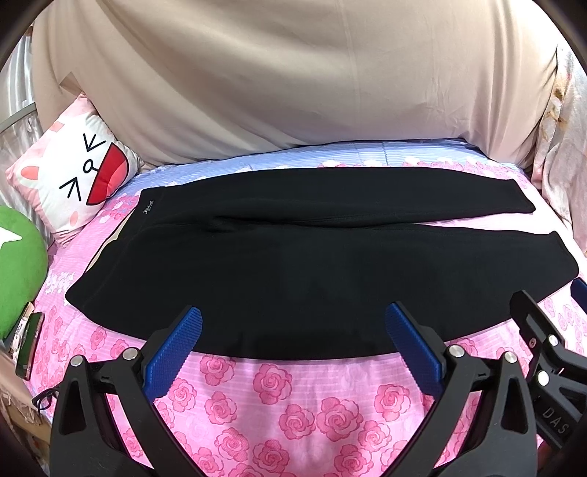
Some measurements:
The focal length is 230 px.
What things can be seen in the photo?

There is a black garment, a pink rose-patterned sheet, a white and pink pillow with a face, a round green object, a beige cloth, curtains and black gripper parts with blue pads.

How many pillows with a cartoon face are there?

There is one pillow with a cartoon face.

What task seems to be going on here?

A black garment seems to be getting spread out or folded on a bed.

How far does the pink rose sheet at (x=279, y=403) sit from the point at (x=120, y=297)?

26.1 cm

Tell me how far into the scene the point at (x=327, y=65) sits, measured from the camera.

31.7 cm

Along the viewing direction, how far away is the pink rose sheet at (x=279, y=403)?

15.8 cm

